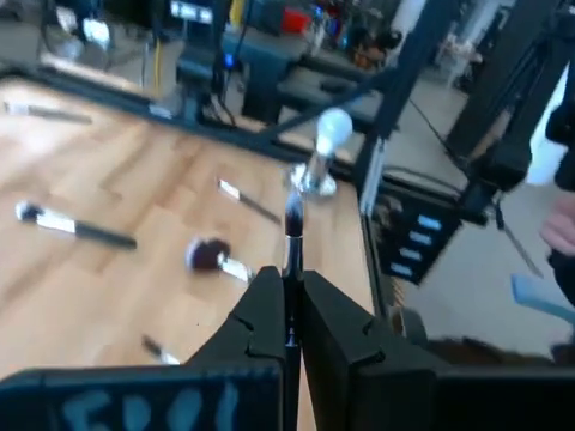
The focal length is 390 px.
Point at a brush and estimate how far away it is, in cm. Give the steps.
Location: (31, 213)
Edge pixels: (16, 209), (135, 242)
Size in pixels = √((135 - 16)² + (242 - 209)²) = 123 px
True size ≈ 14.4 cm
Distance = focal length × true size / size in pixels = 390 × 14.4 / 123 = 45.7 cm
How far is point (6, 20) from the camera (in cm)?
363.8
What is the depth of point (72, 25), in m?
2.984
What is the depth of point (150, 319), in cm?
38.1
